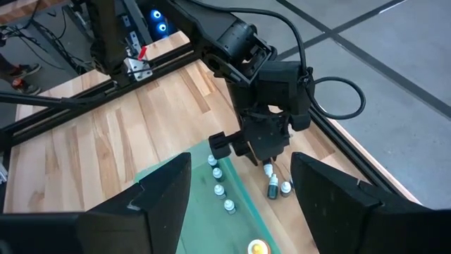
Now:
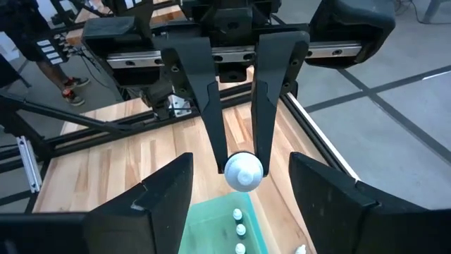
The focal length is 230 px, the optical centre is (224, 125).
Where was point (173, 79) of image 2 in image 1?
moved
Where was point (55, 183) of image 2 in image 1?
[22, 169]
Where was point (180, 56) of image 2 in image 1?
moved
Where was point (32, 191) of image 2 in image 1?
[0, 182]
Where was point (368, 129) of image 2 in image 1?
[334, 70]
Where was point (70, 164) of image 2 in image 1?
[35, 148]
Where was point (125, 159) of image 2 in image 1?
[93, 133]
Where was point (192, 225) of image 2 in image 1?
hidden
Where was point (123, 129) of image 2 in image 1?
[84, 103]
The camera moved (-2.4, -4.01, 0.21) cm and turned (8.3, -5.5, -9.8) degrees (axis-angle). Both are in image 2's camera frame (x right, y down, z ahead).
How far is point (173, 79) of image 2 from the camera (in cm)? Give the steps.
Same point in image 1: it moved, so can't triangulate
Estimated depth ≈ 14.6 cm
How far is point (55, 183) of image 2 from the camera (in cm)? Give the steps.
Same point in image 1: (22, 169)
Lens distortion: small
Corrected for the turn = (22, 169) rotated by (-8.3, 5.5, 9.8) degrees = (47, 168)
Shift in y = 168 - 183 = -15 px
Pixels from centre = 168 - 125 = 43 px
Depth = (focal length · move down - pixels from centre · move ahead) / shift = (230 · (-4.01) - 43 · 0.21) / (-15) = (-922.3 - 9.03) / (-15) = -931.33 / (-15) = 62.1 cm
